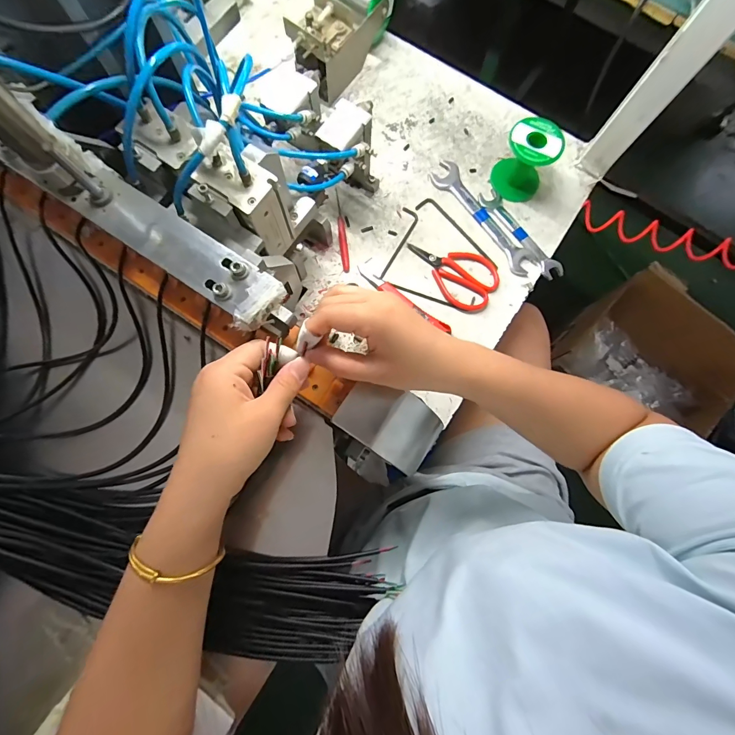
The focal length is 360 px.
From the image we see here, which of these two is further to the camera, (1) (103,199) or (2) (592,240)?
(2) (592,240)

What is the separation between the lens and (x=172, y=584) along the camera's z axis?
218 mm

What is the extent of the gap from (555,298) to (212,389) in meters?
0.970

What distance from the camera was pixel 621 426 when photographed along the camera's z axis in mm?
317

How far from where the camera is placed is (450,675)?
0.637 feet

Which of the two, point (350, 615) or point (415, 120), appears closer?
point (350, 615)

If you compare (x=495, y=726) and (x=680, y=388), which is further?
(x=680, y=388)

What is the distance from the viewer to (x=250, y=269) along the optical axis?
0.873 ft

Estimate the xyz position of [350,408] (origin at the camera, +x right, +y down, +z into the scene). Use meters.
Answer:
(-0.015, 0.035, 0.317)

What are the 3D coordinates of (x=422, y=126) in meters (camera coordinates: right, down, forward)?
(0.081, -0.357, 0.536)

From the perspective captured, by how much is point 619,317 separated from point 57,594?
1.269 metres

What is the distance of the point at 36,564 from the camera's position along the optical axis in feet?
0.955

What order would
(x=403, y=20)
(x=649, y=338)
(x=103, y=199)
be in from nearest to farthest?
(x=103, y=199) → (x=649, y=338) → (x=403, y=20)

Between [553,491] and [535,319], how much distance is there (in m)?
0.274

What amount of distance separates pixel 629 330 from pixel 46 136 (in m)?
1.266

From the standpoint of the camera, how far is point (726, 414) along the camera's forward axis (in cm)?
102.3

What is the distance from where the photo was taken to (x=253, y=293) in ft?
0.863

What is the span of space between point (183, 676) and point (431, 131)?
2.180 feet

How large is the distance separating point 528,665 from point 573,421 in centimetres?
18.8

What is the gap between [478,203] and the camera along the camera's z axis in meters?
0.509

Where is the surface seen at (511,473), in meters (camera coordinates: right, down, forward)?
(0.205, 0.150, 0.516)

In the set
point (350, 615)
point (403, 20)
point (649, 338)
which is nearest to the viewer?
point (350, 615)

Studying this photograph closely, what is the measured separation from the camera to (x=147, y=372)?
342 mm
